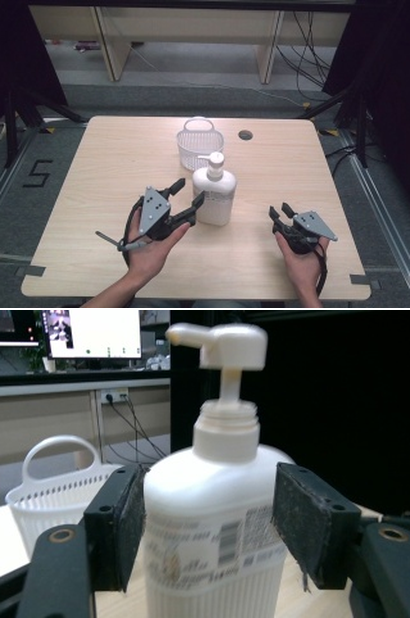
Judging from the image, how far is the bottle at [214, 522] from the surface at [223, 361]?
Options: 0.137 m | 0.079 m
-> 0.079 m
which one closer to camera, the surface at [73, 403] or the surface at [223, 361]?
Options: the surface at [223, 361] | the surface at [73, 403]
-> the surface at [223, 361]
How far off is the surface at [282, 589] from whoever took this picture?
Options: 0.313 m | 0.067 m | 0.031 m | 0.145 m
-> 0.313 m
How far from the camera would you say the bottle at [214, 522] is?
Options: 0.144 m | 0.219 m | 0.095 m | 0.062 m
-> 0.144 m
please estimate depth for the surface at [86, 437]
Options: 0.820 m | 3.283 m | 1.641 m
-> 1.641 m
